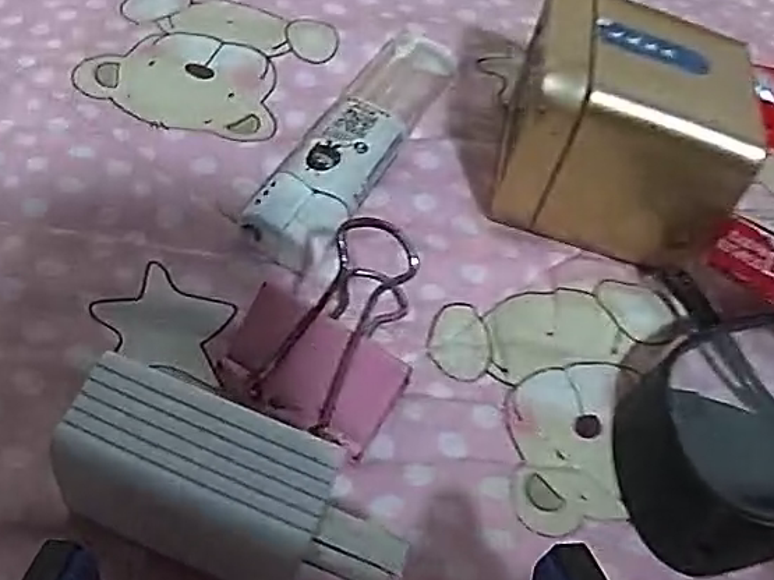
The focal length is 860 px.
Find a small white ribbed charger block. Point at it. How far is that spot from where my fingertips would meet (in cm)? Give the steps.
Where the fingertips would meet: at (311, 557), depth ~ 13.1 cm
Small white ribbed charger block: at (155, 456), depth ~ 12.6 cm
Forward = object depth - fingertip depth = 12.6 - 13.1 = -0.5 cm
Right of the fingertips ~ -2.3 cm
Down from the fingertips ~ -1.6 cm
Total distance = sqrt(forward**2 + right**2 + down**2) = sqrt((-0.5)**2 + (-2.3)**2 + (-1.6)**2) = 2.8 cm
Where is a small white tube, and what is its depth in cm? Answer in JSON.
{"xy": [332, 166], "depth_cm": 18.8}
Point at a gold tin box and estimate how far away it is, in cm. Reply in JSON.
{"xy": [635, 121], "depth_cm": 16.3}
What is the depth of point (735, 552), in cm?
15.0
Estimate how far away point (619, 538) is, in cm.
15.7
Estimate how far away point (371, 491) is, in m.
0.157
